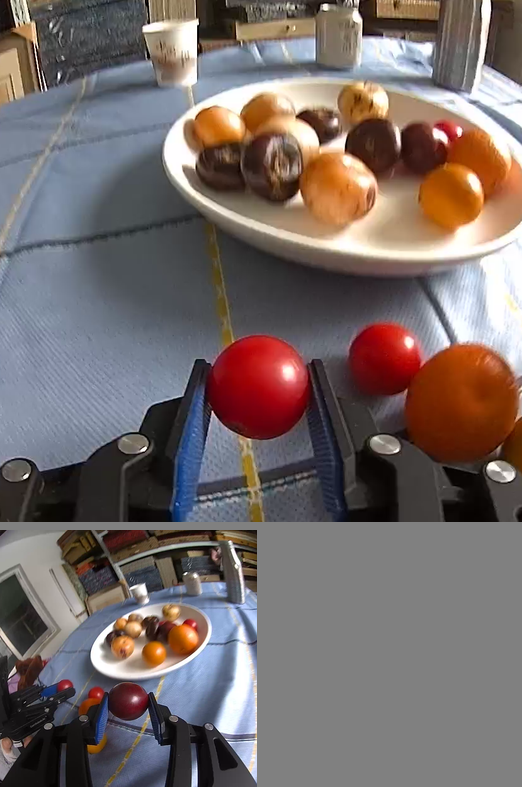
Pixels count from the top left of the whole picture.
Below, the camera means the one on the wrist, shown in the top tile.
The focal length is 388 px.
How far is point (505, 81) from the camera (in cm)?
44.9
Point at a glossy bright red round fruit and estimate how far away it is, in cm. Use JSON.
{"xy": [258, 394], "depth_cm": 10.2}
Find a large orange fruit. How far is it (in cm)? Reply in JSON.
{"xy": [461, 402], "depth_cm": 11.4}
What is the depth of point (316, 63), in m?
0.495
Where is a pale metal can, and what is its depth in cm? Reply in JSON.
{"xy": [339, 34], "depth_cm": 43.5}
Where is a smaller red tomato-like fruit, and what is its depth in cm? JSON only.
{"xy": [383, 359], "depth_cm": 14.2}
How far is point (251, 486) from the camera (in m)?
0.130
